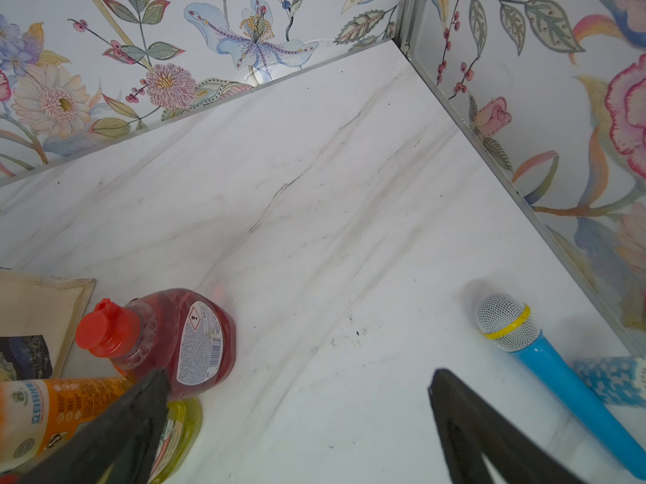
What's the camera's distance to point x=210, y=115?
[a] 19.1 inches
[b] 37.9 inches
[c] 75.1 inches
[a] 19.1 inches
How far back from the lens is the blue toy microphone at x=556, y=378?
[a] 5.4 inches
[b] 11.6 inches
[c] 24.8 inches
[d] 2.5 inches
[b] 11.6 inches
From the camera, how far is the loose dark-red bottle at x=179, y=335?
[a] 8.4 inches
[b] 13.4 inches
[a] 8.4 inches
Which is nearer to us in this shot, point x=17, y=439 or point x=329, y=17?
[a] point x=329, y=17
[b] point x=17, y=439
[b] point x=17, y=439
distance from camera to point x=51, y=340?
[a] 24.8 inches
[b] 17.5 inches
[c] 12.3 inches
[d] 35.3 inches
[c] 12.3 inches
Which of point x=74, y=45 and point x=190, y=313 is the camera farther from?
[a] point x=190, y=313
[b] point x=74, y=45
[b] point x=74, y=45
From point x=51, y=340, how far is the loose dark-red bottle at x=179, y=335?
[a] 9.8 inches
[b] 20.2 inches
[a] 9.8 inches
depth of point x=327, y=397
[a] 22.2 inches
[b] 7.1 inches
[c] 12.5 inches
[c] 12.5 inches
